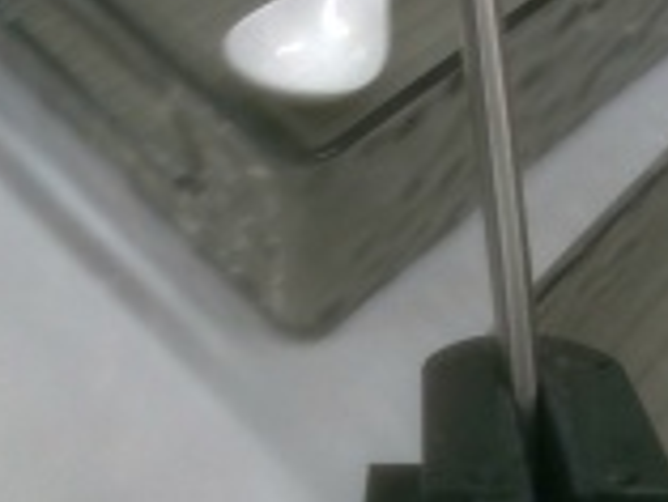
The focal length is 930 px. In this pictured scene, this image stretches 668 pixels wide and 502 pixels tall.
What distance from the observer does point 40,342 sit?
23.8 cm

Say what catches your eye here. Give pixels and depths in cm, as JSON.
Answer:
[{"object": "thin metal rod", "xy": [487, 112], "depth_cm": 9.3}]

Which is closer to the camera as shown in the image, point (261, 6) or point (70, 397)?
point (70, 397)

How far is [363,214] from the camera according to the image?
206 mm

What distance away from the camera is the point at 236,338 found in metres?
0.240

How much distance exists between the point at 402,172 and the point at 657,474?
13.8 centimetres

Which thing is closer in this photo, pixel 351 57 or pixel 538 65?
pixel 538 65

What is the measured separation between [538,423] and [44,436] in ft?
0.541

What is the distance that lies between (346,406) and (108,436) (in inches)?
2.27

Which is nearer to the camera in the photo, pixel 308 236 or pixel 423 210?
pixel 308 236

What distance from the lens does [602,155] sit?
0.277 meters

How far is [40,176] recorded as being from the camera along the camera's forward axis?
0.266m

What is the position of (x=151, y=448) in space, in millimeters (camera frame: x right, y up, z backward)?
(-43, -48, -223)

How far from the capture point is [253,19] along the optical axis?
273mm

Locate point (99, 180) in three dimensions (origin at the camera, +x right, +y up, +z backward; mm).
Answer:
(-63, 19, -266)

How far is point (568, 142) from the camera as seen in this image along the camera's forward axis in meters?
0.279

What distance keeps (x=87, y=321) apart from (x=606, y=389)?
7.00 inches

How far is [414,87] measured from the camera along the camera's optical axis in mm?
186
